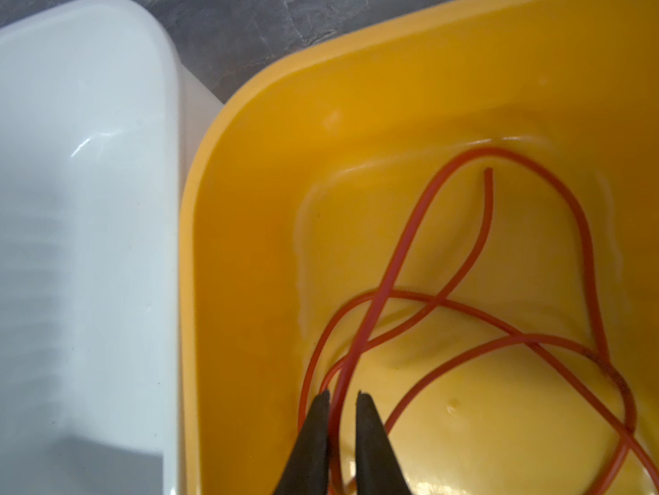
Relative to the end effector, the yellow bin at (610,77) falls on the right.
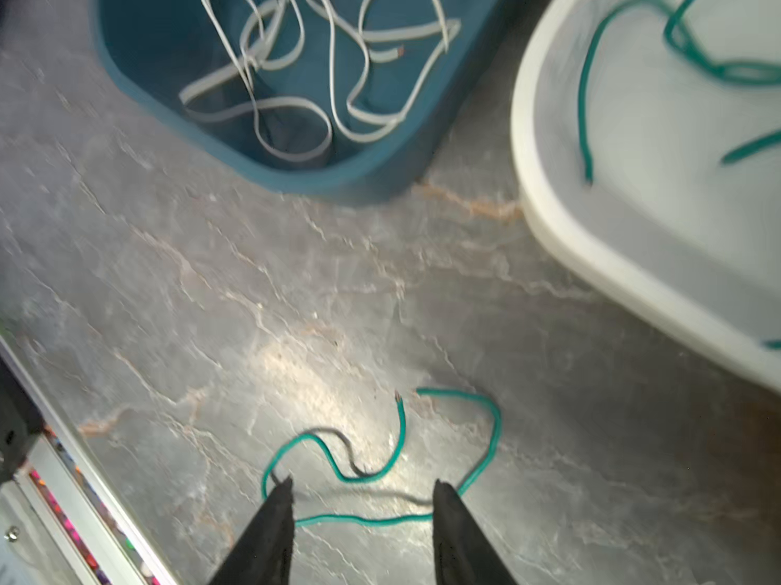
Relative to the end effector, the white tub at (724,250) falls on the right.
